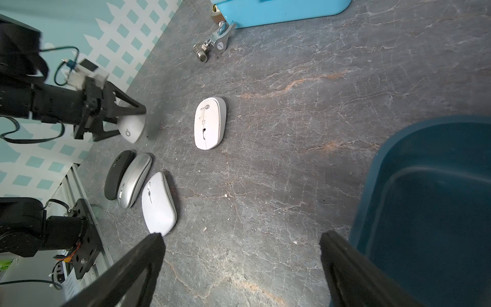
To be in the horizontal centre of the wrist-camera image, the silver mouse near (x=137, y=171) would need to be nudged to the right.
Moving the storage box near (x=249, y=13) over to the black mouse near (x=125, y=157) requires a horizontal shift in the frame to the left.
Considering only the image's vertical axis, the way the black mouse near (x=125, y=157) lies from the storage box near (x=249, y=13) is down.
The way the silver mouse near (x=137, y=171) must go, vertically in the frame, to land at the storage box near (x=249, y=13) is up.
